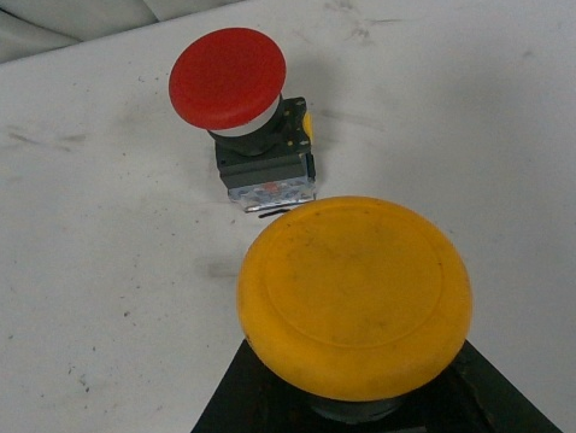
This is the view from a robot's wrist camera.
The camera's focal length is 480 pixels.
Q1. what is distance of the spot at pixel [344, 208] to the camera
A1. 3.2 inches

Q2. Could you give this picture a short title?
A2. Red and Yellow on White

Q3. how much deeper in the frame is the spot at pixel [297, 57] than the spot at pixel [450, 214]
A3. 1.8 inches

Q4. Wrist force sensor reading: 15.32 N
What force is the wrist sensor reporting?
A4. The wrist sensor is reporting a force of 15.32 N.

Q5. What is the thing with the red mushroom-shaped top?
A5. A push-button switch

Q6. how far apart the spot at pixel [450, 214] and the scuffed white worktop at pixel [47, 274]
A6. 7.1 inches

Q7. How do the spot at pixel [566, 205] and the scuffed white worktop at pixel [47, 274] compare, which is closer to the camera?
A7. the spot at pixel [566, 205]

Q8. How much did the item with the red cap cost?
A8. Can't tell from the photo

